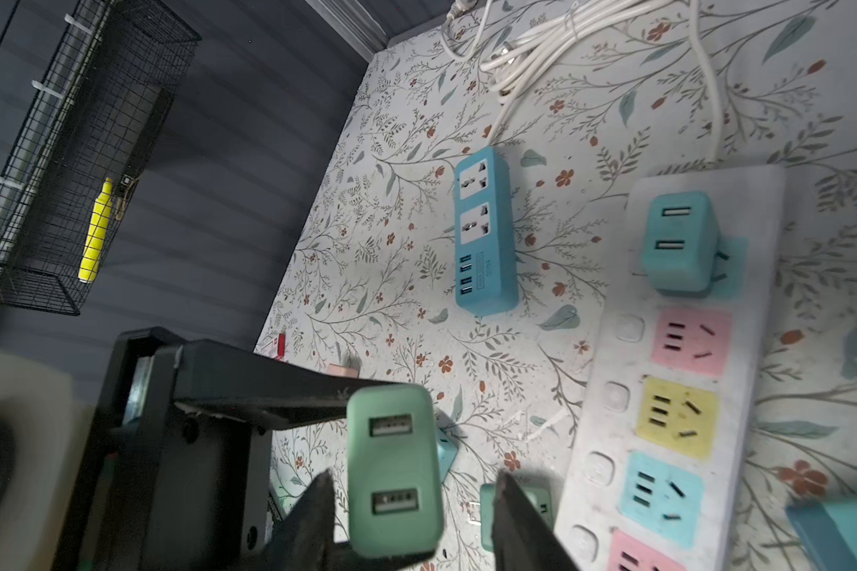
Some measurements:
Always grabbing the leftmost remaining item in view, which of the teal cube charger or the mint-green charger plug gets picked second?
the teal cube charger

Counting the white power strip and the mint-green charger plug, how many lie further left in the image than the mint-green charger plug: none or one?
none

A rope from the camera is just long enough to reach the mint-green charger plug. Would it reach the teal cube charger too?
no

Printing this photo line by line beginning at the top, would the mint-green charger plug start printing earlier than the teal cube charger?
no

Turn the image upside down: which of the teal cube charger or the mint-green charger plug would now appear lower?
the teal cube charger

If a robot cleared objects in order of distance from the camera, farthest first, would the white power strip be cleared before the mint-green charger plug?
yes

